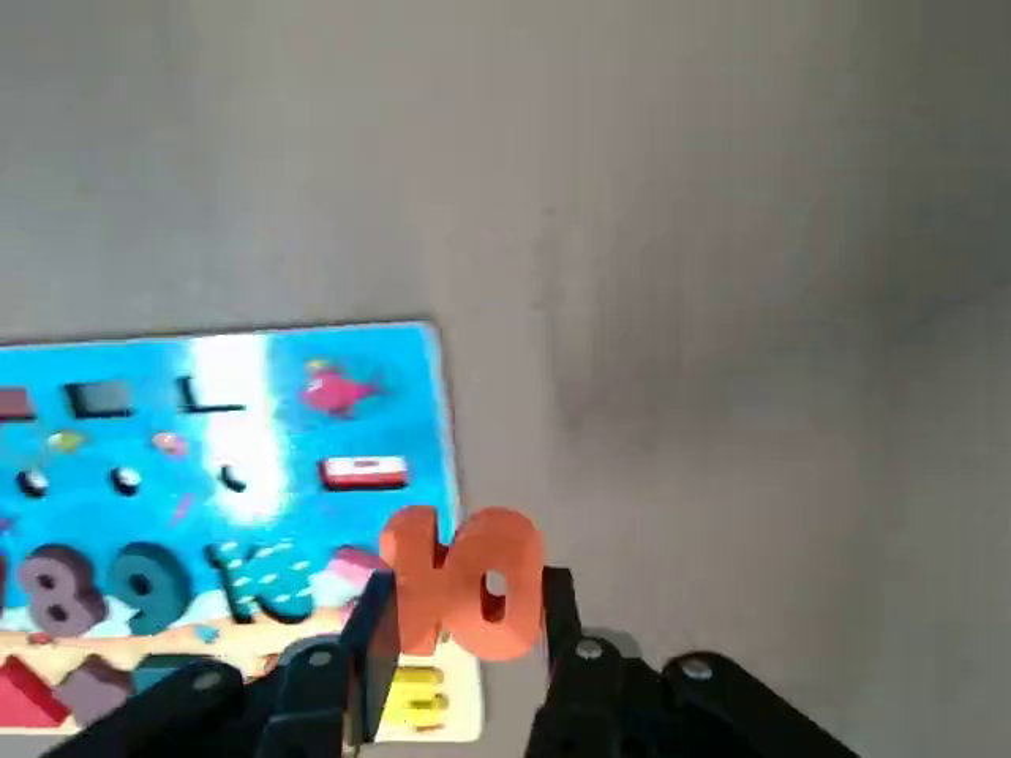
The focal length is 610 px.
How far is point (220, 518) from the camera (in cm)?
22.6
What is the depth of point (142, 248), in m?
0.201
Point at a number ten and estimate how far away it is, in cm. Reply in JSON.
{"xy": [462, 585], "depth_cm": 14.3}
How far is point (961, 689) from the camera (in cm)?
22.5
